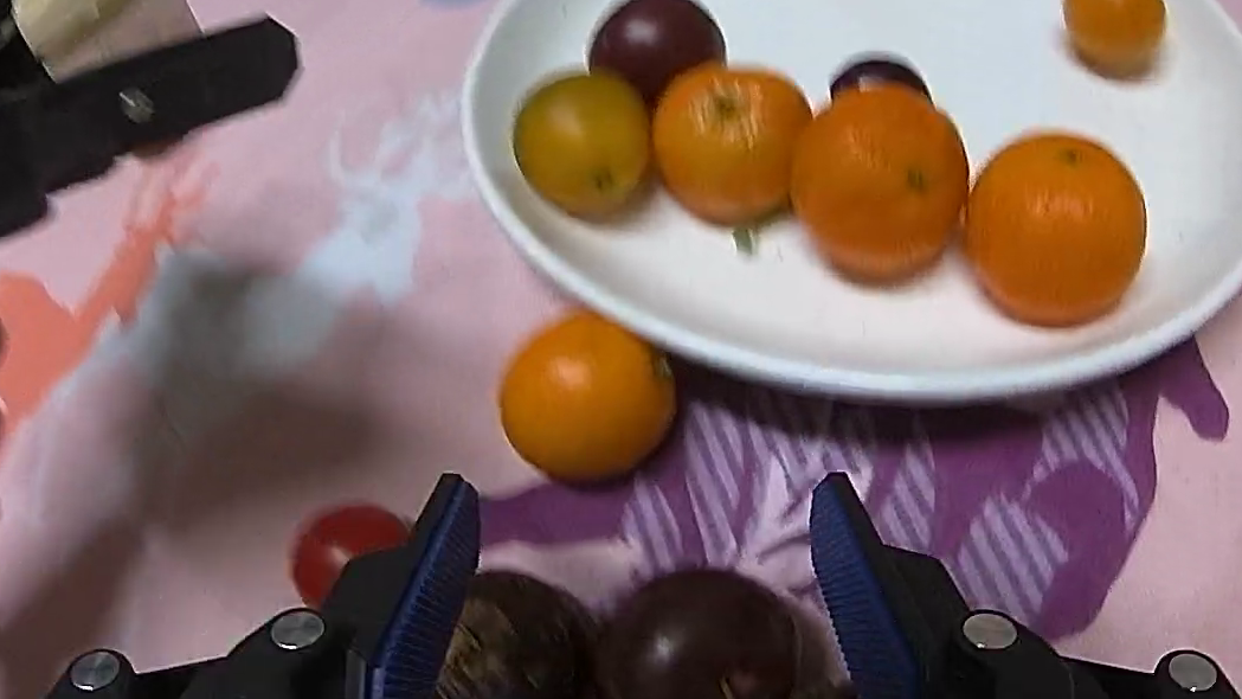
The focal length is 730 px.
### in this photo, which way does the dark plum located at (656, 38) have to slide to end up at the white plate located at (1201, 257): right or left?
right

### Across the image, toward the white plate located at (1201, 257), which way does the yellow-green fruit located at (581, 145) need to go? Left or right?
right

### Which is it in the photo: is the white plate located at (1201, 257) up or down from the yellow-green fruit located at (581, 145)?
down

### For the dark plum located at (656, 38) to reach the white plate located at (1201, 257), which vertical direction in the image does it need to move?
down

